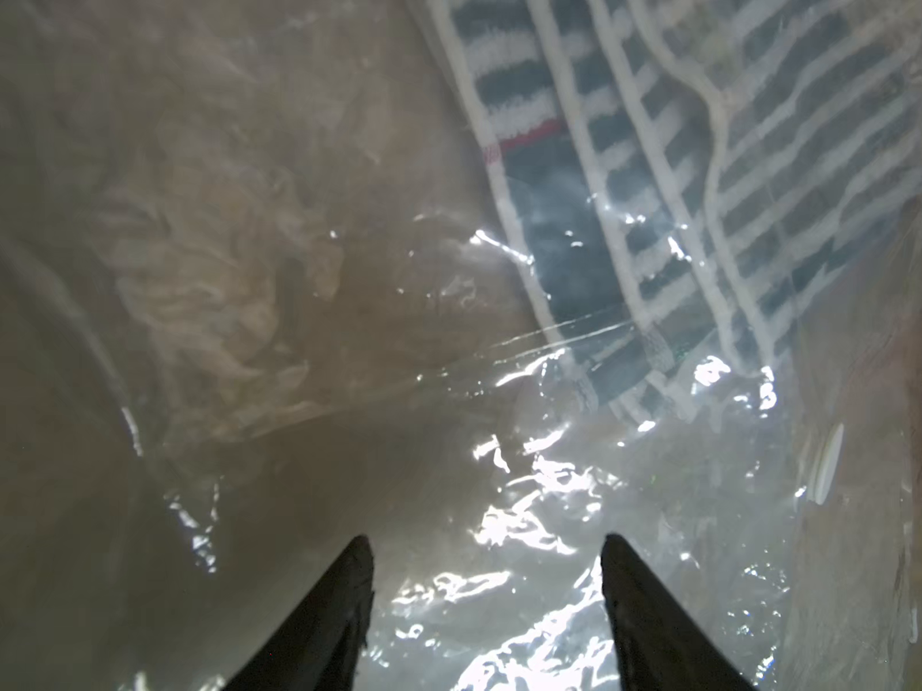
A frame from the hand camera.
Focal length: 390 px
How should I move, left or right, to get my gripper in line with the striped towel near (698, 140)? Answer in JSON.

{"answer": "right"}

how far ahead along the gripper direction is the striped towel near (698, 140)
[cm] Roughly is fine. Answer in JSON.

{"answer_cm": 8}

